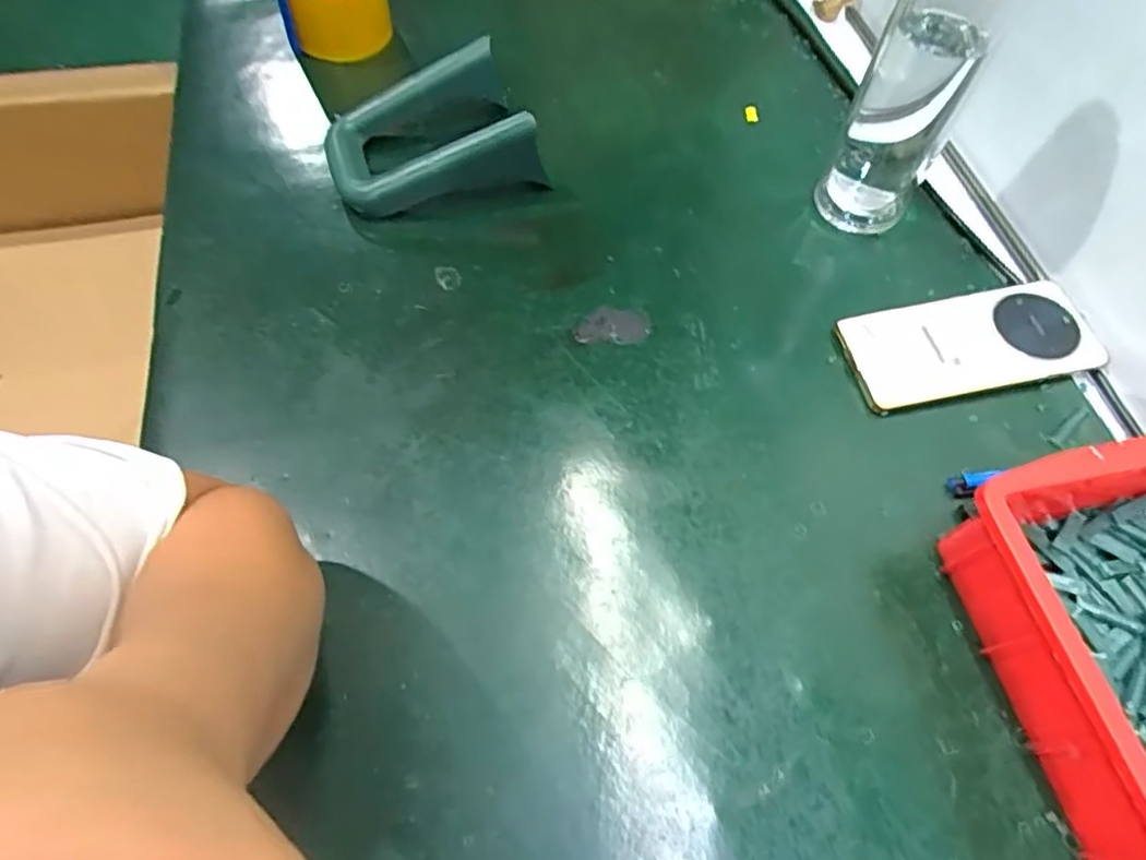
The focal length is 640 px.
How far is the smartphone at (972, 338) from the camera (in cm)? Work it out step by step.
Opposite edges: (851, 368), (1083, 321)
True span parallel to the image plane ≈ 16.2 cm
Apparent span = √((1083 - 851)² + (368 - 321)²) = 237 px
Distance from the camera = focal length × true span / apparent span = 640 × 16.2 / 237 = 43.7 cm
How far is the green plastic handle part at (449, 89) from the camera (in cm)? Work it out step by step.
Opposite edges: (326, 160), (533, 115)
True span parallel to the image plane ≈ 16.6 cm
Apparent span = √((533 - 326)² + (160 - 115)²) = 212 px
Distance from the camera = focal length × true span / apparent span = 640 × 16.6 / 212 = 50.1 cm
